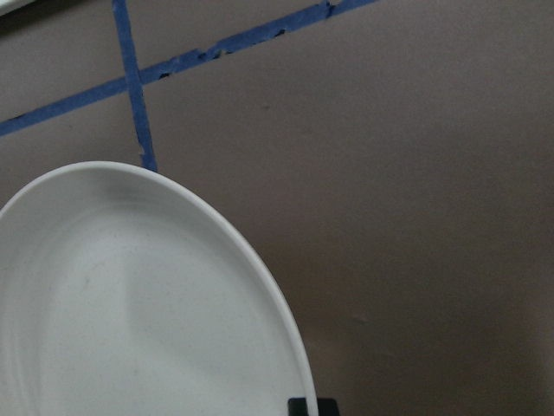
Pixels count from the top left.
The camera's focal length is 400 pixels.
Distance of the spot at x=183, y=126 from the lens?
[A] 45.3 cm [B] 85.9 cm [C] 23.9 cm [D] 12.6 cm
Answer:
[C]
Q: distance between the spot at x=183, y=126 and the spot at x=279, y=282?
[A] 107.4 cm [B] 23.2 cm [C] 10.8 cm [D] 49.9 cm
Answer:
[C]
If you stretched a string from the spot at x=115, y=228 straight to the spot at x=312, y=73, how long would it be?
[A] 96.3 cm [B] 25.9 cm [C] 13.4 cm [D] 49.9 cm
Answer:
[C]
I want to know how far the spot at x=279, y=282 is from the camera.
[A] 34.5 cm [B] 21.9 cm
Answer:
[B]
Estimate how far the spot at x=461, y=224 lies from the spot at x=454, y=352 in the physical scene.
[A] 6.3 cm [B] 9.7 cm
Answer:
[A]
